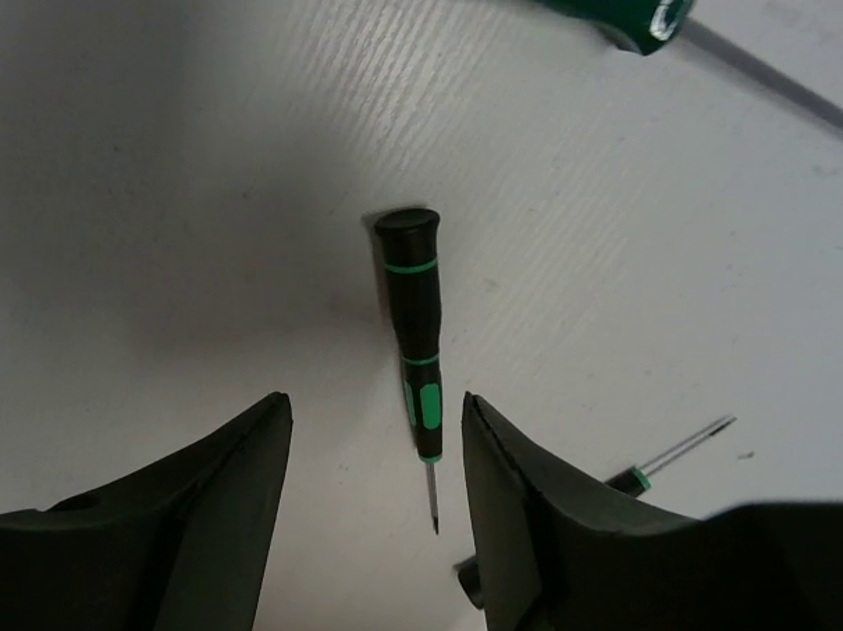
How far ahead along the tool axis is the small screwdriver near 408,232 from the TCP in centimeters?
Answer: 4.0
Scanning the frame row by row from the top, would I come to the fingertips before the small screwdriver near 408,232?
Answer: no
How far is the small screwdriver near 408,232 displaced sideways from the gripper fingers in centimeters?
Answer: right by 0.9
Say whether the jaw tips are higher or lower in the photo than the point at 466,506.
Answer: higher
